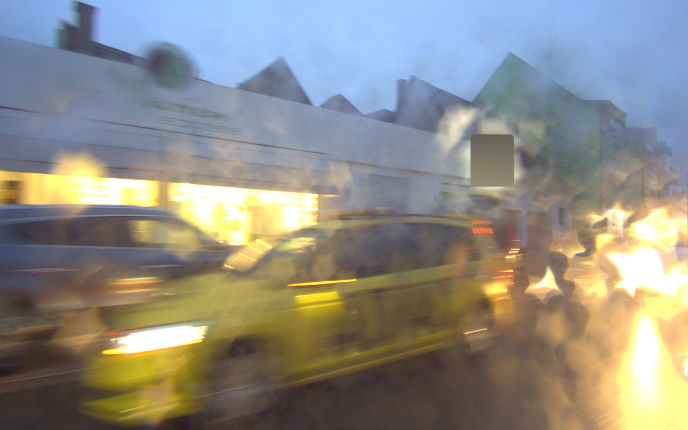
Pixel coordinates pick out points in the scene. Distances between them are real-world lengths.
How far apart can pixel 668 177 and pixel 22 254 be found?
5815 cm

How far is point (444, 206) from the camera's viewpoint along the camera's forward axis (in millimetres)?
4146

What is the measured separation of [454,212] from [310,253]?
214cm

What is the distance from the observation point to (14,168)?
6188 mm

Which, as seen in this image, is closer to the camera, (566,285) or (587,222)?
(566,285)

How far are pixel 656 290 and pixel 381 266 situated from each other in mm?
7603

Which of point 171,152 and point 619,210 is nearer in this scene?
point 171,152

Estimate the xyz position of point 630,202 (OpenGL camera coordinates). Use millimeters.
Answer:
(19601, 1003, -24393)

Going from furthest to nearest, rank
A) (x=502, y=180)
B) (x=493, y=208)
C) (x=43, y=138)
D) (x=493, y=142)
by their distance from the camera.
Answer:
(x=502, y=180) → (x=493, y=142) → (x=43, y=138) → (x=493, y=208)

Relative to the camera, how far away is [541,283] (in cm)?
920

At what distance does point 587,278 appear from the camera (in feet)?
32.0

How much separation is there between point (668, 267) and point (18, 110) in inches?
543

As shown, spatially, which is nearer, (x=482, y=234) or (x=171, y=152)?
(x=482, y=234)

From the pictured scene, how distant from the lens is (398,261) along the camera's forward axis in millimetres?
3687

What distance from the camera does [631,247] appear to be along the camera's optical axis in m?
7.93

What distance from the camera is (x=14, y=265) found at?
360cm

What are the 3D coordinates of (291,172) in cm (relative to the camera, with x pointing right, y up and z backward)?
(-141, 111, -908)

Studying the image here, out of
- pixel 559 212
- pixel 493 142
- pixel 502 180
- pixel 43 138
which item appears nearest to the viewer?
pixel 43 138

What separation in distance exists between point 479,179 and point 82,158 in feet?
43.6

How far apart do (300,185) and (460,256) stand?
571 centimetres

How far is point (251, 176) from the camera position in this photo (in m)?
8.45

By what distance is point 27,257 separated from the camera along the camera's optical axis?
3.70 m

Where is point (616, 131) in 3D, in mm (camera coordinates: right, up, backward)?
(19084, 5859, -24916)
